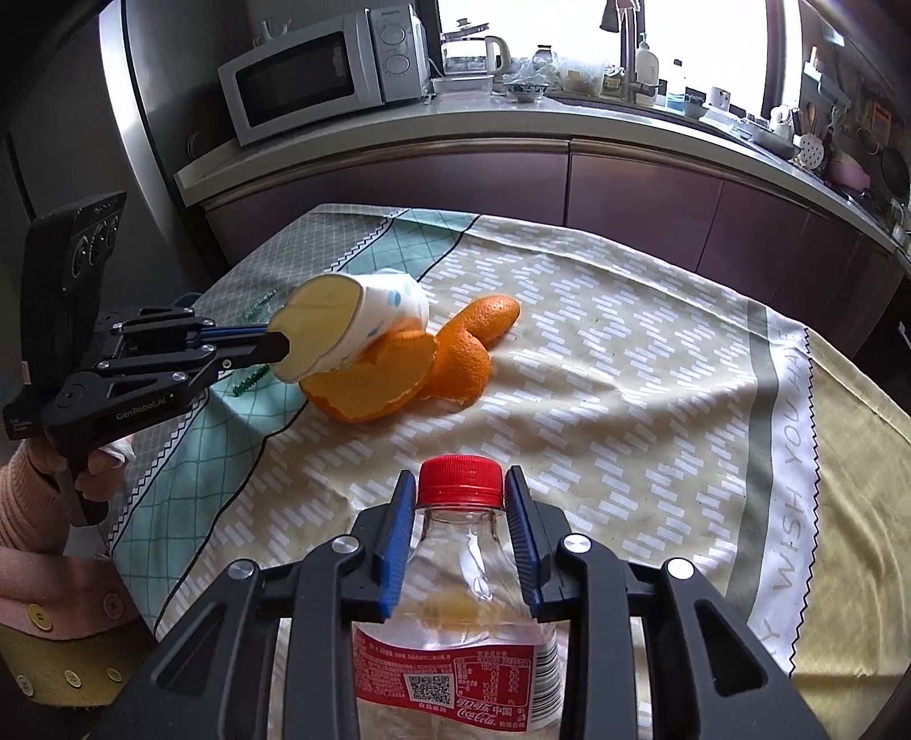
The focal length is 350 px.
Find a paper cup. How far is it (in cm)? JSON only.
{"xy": [336, 314], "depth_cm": 15.7}
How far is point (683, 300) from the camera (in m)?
0.235
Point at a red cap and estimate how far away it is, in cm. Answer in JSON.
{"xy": [450, 479], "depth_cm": 11.1}
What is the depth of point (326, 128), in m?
0.483
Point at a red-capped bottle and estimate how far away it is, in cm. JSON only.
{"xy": [460, 661], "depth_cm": 7.2}
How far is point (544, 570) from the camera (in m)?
0.071
